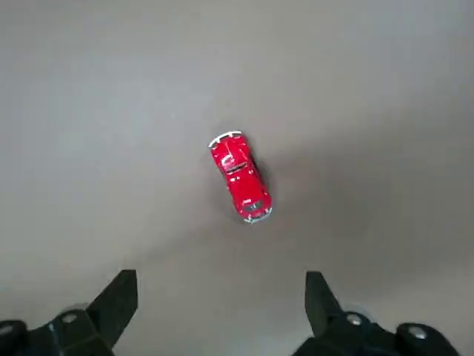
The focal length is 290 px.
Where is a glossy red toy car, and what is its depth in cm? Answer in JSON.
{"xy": [231, 152], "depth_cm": 34.5}
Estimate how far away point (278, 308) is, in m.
0.407
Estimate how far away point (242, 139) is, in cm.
35.3
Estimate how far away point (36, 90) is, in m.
0.360
